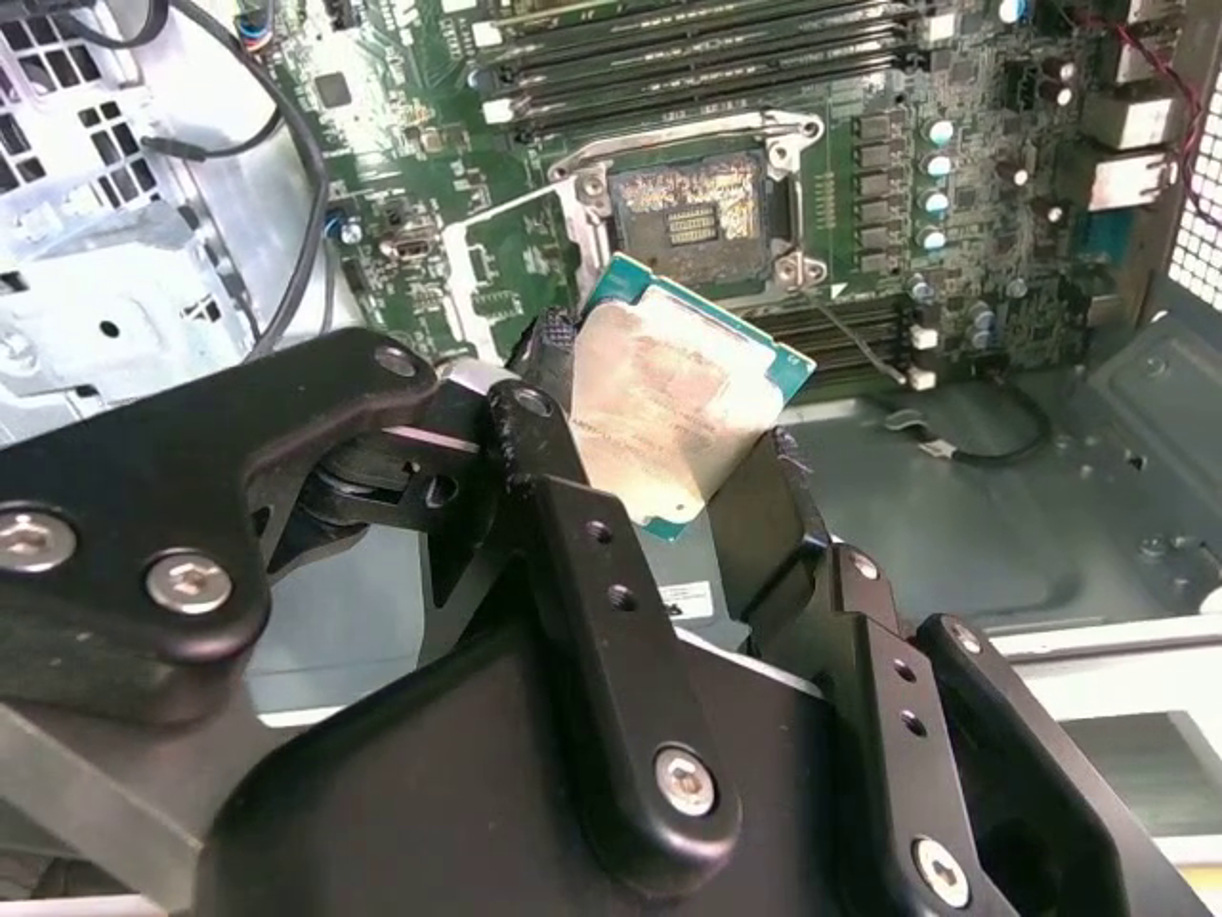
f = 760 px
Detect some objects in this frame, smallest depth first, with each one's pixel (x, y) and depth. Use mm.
1. green motherboard: [896, 174]; 283 mm
2. black cable: [189, 151]; 289 mm
3. black cable: [930, 442]; 310 mm

